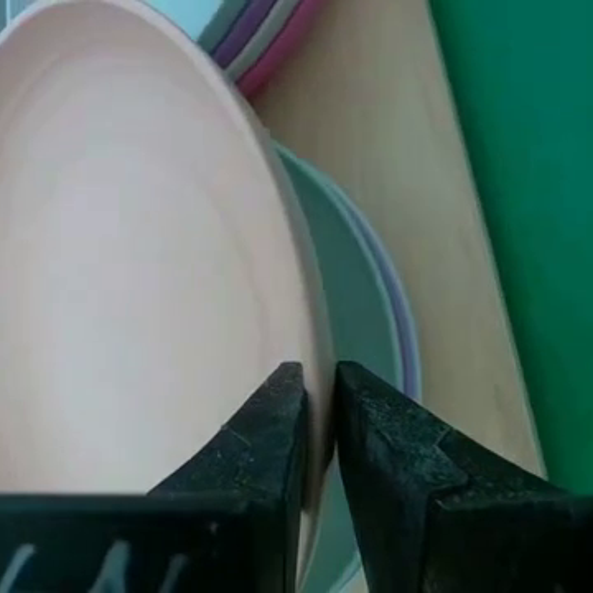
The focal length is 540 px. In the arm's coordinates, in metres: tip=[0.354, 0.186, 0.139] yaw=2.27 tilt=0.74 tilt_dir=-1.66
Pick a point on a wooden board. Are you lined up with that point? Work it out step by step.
Wooden board: pixel (435, 246)
Going straight down, the gripper lands at: (447, 389)
Error right in the picture: about -0.001 m
Error up in the picture: about 0.050 m
Picture right, in the arm's axes = (cos(yaw), sin(yaw)) = (cos(2.27), sin(2.27)) = (-0.644, 0.765)
Picture up, in the arm's axes = (-sin(yaw), cos(yaw)) = (-0.765, -0.644)
Move = error right * picture right + error up * picture up = -0.001 * (-0.644, 0.765) + 0.050 * (-0.765, -0.644) = (-0.038, -0.033) m
Target = tip + move = (0.354, 0.186) + (-0.038, -0.033) = (0.316, 0.153) m
Length of the move = sqrt((-0.038)^2 + (-0.033)^2) = 0.050 m
Lined up (within 0.02 m)? 0.050 >= 0.02, so no
